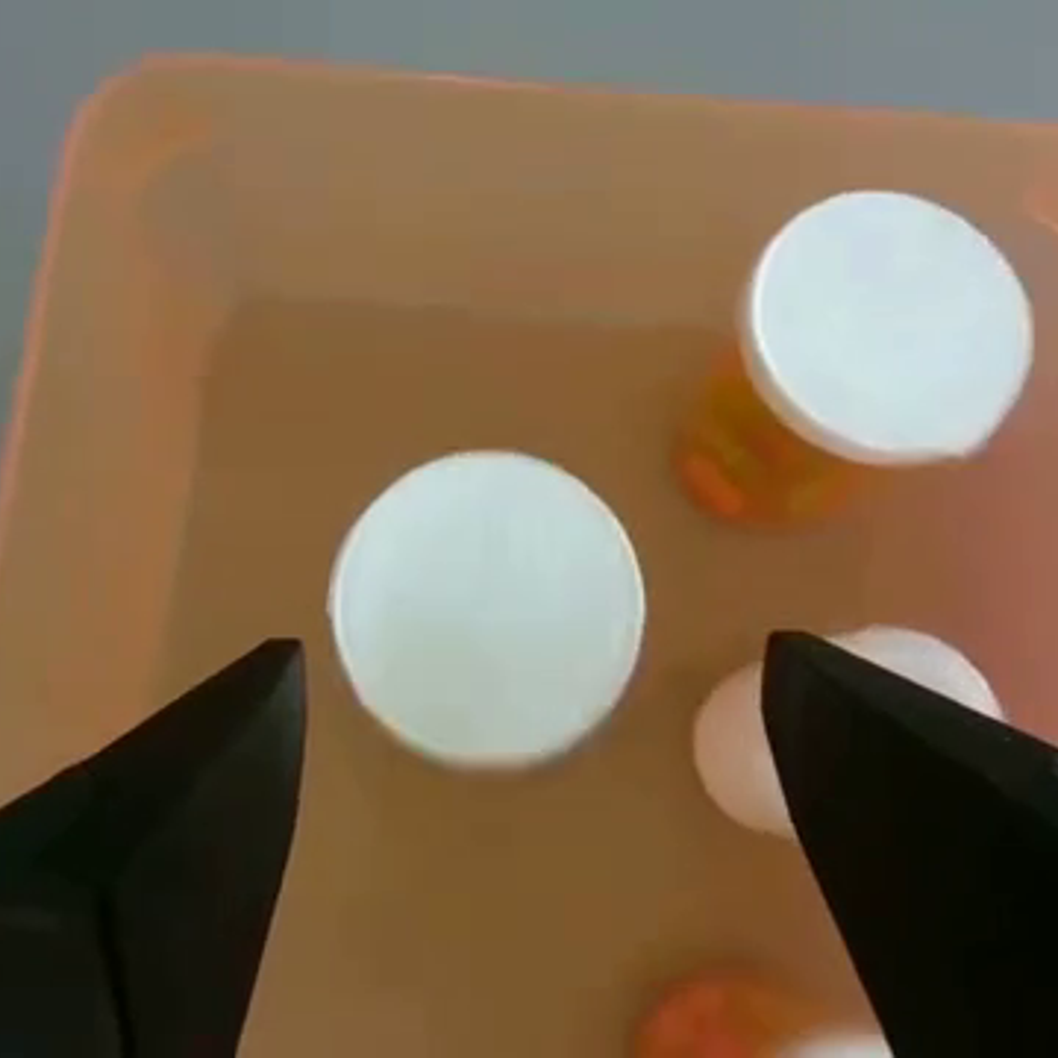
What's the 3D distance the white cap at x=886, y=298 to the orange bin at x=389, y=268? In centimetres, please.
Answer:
Roughly 10.1 centimetres in a straight line.
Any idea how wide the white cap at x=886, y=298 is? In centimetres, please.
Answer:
Roughly 4.3 centimetres.
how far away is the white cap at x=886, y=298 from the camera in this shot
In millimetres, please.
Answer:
Maybe 149 millimetres.
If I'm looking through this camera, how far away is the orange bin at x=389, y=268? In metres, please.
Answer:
0.204 metres, roughly.
